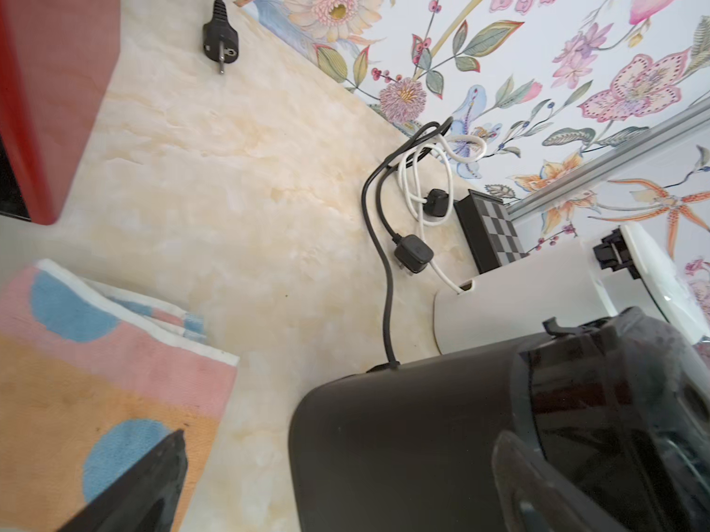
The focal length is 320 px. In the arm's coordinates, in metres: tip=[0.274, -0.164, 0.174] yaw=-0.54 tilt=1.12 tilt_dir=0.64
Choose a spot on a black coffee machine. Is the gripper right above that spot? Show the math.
Black coffee machine: at (419, 473)
Spot straight below the gripper: (207, 456)
Offset right in the picture ~ 0.083 m
Offset up in the picture ~ -0.008 m
Picture right, in the arm's axes = (cos(yaw), sin(yaw)) = (cos(-0.54), sin(-0.54)) = (0.858, -0.514)
Picture up, in the arm's axes = (-sin(yaw), cos(yaw)) = (0.514, 0.858)
Move = offset right * picture right + offset up * picture up = 0.083 * (0.858, -0.514) + (-0.008) * (0.514, 0.858) = (0.067, -0.050) m
Goal = tip + move = (0.274, -0.164) + (0.067, -0.050) = (0.341, -0.214) m
Length of the move = sqrt(0.067**2 + (-0.050)**2) = 0.084 m
Lined up (within 0.02 m)? 0.084 >= 0.02, so no
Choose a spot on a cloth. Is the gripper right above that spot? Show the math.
Cloth: at (82, 369)
Spot straight below the gripper: (207, 456)
Offset right in the picture ~ -0.070 m
Offset up in the picture ~ 0.036 m
Picture right, in the arm's axes = (cos(yaw), sin(yaw)) = (cos(-0.54), sin(-0.54)) = (0.858, -0.514)
Picture up, in the arm's axes = (-sin(yaw), cos(yaw)) = (0.514, 0.858)
Move = offset right * picture right + offset up * picture up = -0.070 * (0.858, -0.514) + 0.036 * (0.514, 0.858) = (-0.042, 0.067) m
Goal = tip + move = (0.274, -0.164) + (-0.042, 0.067) = (0.232, -0.097) m
Length of the move = sqrt((-0.042)**2 + 0.067**2) = 0.079 m
Lined up (within 0.02 m)? 0.079 >= 0.02, so no
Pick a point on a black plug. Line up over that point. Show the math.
Black plug: at (220, 36)
Spot straight below the gripper: (207, 456)
Offset right in the picture ~ -0.058 m, after correcting for the viewing angle (in raw pixels, the point is right of the landing spot)
Offset up in the picture ~ 0.358 m
Picture right, in the arm's axes = (cos(yaw), sin(yaw)) = (cos(-0.54), sin(-0.54)) = (0.858, -0.514)
Picture up, in the arm's axes = (-sin(yaw), cos(yaw)) = (0.514, 0.858)
Move = offset right * picture right + offset up * picture up = -0.058 * (0.858, -0.514) + 0.358 * (0.514, 0.858) = (0.134, 0.337) m
Goal = tip + move = (0.274, -0.164) + (0.134, 0.337) = (0.408, 0.173) m
Length of the move = sqrt(0.134**2 + 0.337**2) = 0.363 m
Lined up to begin with (within 0.02 m)? 0.363 >= 0.02, so no
